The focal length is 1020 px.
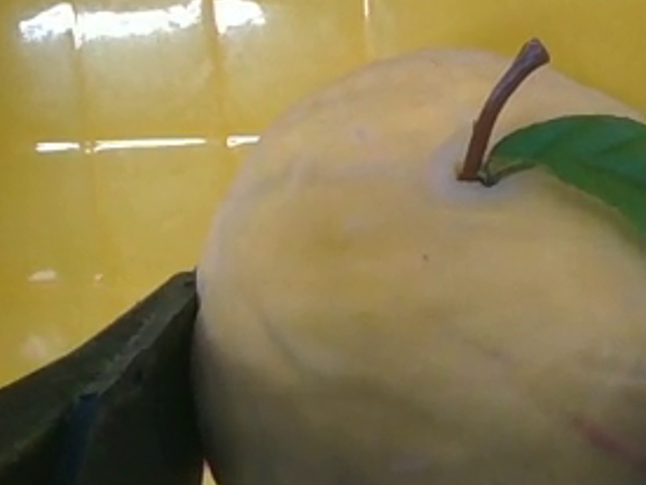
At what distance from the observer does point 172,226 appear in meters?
0.191

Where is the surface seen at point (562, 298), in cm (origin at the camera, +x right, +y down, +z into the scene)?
(2.7, 0.6, 11.4)

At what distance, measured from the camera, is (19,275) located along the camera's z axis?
0.199 metres

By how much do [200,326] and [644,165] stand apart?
5.9 centimetres

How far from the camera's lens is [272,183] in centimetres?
12.5

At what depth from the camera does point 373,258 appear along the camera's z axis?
0.117m

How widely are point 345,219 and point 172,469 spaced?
0.037m

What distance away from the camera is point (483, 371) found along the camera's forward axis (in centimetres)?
11.4

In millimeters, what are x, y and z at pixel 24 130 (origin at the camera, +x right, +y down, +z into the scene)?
(-53, -21, 191)

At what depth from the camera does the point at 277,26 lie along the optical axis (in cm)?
17.7

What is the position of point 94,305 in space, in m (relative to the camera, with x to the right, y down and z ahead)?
(-0.041, 0.011, 0.199)

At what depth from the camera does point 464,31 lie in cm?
17.1

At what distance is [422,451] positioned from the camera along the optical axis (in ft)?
0.381

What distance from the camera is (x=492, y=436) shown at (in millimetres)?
114
